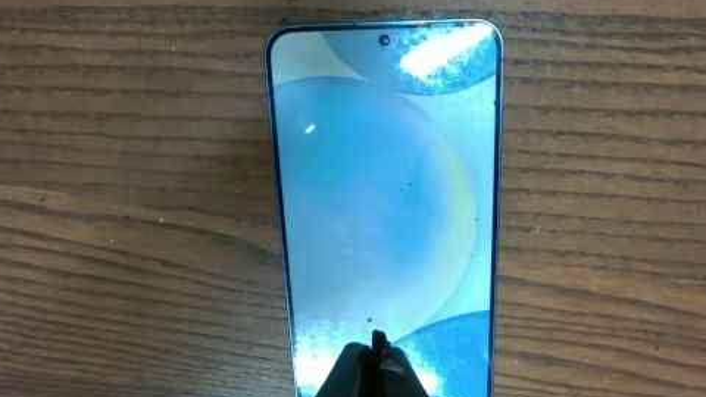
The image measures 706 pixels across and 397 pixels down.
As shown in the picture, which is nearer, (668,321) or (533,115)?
(533,115)

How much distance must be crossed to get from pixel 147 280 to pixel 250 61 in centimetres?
8.7

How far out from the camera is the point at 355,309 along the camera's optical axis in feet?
0.560

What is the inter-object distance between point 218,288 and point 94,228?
0.047 m

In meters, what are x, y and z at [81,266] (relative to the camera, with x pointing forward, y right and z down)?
(0.175, -0.097, 0.024)

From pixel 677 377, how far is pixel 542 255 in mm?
84

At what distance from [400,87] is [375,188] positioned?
0.034m

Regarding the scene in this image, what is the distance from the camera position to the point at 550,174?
0.168 m

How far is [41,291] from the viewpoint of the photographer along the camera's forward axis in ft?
0.581

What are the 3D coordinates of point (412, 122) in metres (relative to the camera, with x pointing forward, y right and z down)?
(0.154, 0.019, -0.024)

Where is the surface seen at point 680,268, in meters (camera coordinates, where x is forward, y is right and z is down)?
(0.178, 0.127, 0.027)

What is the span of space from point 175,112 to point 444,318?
0.117m

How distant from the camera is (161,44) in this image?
0.513 ft

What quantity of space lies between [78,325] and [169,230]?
2.05 inches

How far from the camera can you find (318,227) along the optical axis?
6.40 inches

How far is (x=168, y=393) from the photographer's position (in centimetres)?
18.8

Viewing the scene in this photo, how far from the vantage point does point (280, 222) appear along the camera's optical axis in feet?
0.561

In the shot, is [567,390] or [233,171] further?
[567,390]

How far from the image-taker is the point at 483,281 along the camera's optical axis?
0.168 m

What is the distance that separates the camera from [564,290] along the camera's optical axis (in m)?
0.179
